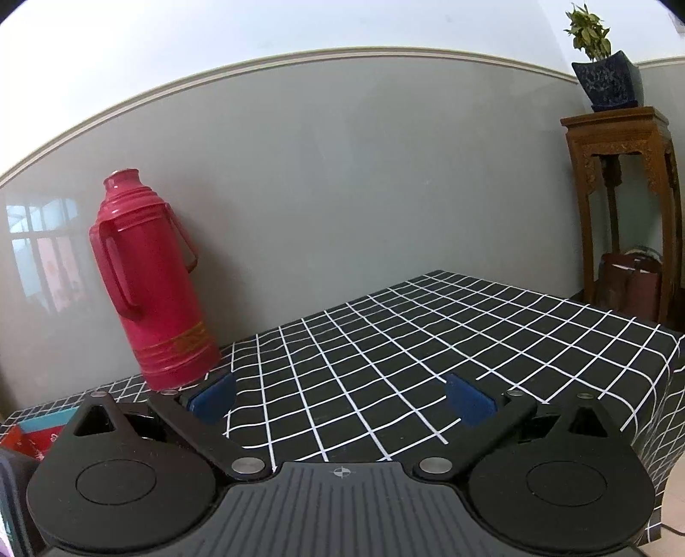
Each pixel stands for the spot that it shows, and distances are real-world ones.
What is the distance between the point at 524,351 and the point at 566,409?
10.87 inches

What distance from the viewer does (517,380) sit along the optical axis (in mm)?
268

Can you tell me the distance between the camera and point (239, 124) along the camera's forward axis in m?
0.54

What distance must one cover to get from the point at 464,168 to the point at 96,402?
79.2cm

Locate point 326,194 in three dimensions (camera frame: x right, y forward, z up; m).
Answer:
(-0.030, 0.608, 0.202)

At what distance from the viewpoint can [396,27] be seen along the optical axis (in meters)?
0.58

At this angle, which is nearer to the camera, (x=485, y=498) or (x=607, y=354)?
(x=485, y=498)

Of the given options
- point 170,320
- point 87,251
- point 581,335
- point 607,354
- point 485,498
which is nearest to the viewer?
point 485,498

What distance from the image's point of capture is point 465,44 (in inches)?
25.16

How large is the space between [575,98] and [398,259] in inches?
39.74

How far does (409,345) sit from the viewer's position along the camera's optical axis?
1.329 feet

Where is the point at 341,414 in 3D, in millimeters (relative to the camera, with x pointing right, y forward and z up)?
(0, 305, -117)

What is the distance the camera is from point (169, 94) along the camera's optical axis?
48.1 centimetres

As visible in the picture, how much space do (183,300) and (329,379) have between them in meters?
0.27

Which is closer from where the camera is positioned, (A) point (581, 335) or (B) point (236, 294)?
(A) point (581, 335)

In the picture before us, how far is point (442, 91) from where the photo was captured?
2.082ft

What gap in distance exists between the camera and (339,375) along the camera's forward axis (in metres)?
0.38
